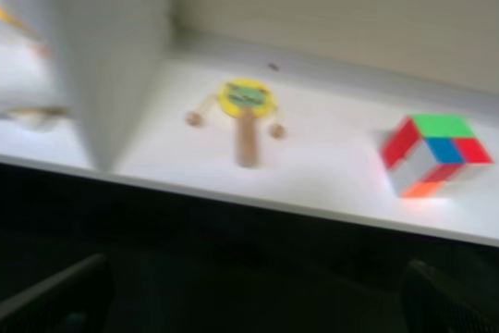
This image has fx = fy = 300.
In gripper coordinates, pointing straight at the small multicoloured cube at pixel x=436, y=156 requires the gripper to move down.
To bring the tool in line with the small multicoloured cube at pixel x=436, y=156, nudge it right.
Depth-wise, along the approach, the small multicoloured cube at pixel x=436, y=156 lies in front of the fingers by 12.3 centimeters.
